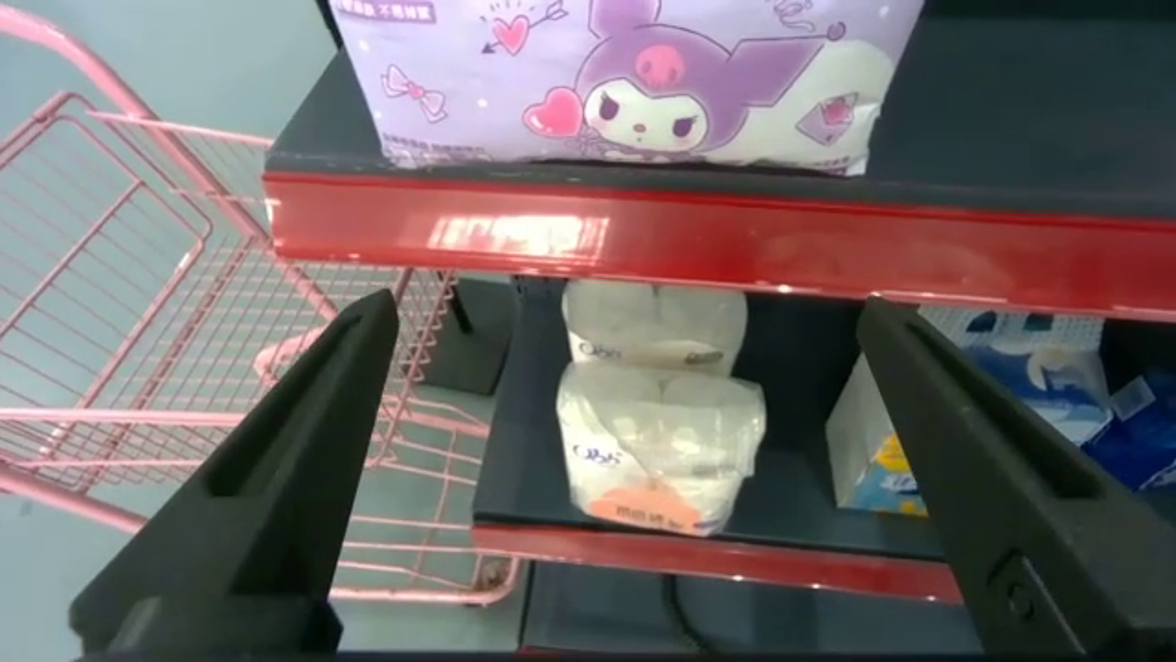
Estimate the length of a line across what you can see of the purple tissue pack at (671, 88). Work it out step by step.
Real size ~ 18.5 cm
Edge pixels: (362, 88), (886, 88)
Size in the image = 886 - 362 = 524 px
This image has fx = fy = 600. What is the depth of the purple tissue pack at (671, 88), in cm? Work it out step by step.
Distance = focal length * real size / size in the image = 600 * 18.5 / 524 = 21.2 cm
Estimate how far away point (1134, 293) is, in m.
0.232
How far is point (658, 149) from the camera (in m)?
0.224
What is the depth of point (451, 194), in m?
0.252
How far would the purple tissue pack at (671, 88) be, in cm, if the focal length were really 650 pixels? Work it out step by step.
Distance = focal length * real size / size in the image = 650 * 18.5 / 524 = 22.9 cm
